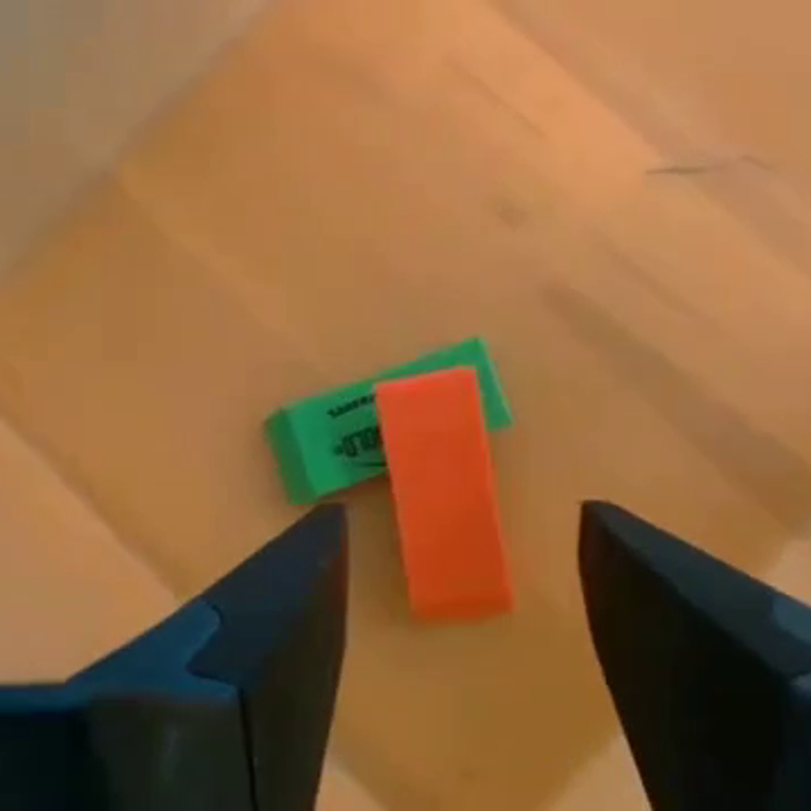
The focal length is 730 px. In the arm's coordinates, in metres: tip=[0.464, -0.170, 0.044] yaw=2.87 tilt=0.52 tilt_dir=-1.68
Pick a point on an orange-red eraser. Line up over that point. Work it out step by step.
Orange-red eraser: pixel (431, 415)
Going straight down, the gripper lands at: (474, 528)
Gap right in the picture ≈ -0.008 m
Gap up in the picture ≈ 0.023 m
Picture right, in the arm's axes = (cos(yaw), sin(yaw)) = (cos(2.87), sin(2.87)) = (-0.963, 0.268)
Picture up, in the arm's axes = (-sin(yaw), cos(yaw)) = (-0.268, -0.963)
Move = gap right × picture right + gap up × picture up = -0.008 × (-0.963, 0.268) + 0.023 × (-0.268, -0.963) = (0.002, -0.024) m
New position = tip + move = (0.464, -0.170) + (0.002, -0.024) = (0.466, -0.194) m
Length of the move = √(0.002² + (-0.024)²) = 0.024 m
Already lined up (within 0.02 m)? 0.024 ≥ 0.02, so no
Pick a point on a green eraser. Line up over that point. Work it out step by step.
Green eraser: pixel (323, 429)
Going straight down, the gripper lands at: (474, 528)
Gap right in the picture ≈ -0.031 m
Gap up in the picture ≈ 0.021 m
Picture right, in the arm's axes = (cos(yaw), sin(yaw)) = (cos(2.87), sin(2.87)) = (-0.963, 0.268)
Picture up, in the arm's axes = (-sin(yaw), cos(yaw)) = (-0.268, -0.963)
Move = gap right × picture right + gap up × picture up = -0.031 × (-0.963, 0.268) + 0.021 × (-0.268, -0.963) = (0.024, -0.029) m
New position = tip + move = (0.464, -0.170) + (0.024, -0.029) = (0.488, -0.199) m
Length of the move = √(0.024² + (-0.029)²) = 0.038 m
Already lined up (within 0.02 m)? 0.038 ≥ 0.02, so no
